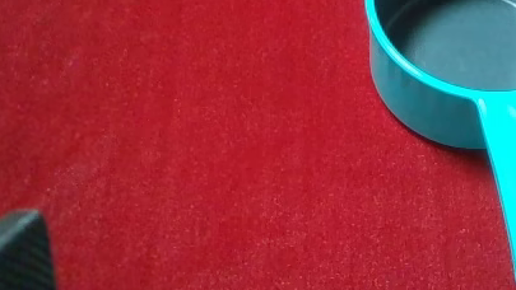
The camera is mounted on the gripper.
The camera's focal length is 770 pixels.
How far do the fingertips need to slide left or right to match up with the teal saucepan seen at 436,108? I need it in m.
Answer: 0.037 meters to the right.
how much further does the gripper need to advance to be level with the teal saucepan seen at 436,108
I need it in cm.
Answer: 21.7 centimeters.
